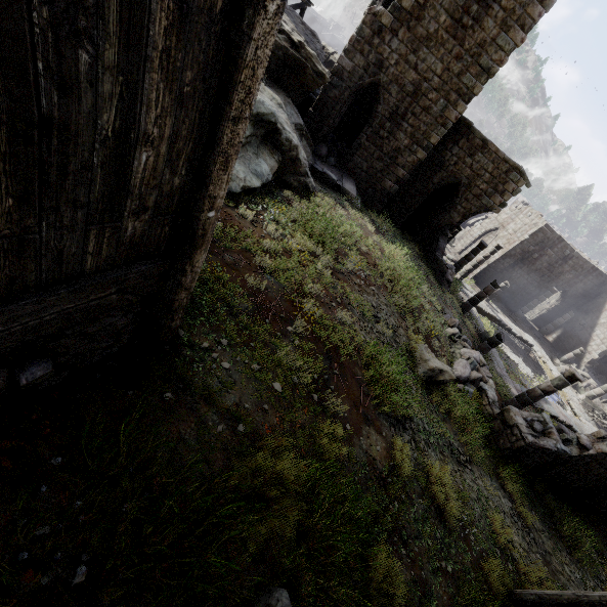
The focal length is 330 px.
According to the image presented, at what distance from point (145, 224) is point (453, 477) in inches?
337

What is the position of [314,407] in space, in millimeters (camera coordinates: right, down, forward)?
(167, 1565, 4854)

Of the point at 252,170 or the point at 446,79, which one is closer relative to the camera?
the point at 252,170

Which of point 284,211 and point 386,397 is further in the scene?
point 284,211

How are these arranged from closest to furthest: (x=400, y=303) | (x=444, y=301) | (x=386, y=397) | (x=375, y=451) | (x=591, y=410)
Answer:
(x=375, y=451), (x=386, y=397), (x=400, y=303), (x=444, y=301), (x=591, y=410)

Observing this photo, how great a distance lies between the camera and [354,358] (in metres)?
6.64

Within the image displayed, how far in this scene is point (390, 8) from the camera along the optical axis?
13659 millimetres

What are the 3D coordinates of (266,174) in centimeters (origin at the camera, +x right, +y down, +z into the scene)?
(-111, -387, 996)

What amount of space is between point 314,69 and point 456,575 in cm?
1708

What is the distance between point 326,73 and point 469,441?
49.4 feet

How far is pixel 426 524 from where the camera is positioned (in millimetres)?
5906

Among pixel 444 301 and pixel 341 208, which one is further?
pixel 444 301

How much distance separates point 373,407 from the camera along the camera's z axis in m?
6.39

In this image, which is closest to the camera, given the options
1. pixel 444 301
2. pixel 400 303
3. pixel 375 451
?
pixel 375 451

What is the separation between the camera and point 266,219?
8.45 metres

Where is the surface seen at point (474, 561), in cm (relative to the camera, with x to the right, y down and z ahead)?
(343, 519, 646)

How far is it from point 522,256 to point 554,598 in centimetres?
2778

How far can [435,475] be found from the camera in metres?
6.56

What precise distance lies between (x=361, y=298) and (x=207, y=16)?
7.68m

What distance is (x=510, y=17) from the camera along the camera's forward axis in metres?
13.5

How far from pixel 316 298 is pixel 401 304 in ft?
14.4

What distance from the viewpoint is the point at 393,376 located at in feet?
21.5

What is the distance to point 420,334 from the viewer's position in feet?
35.3
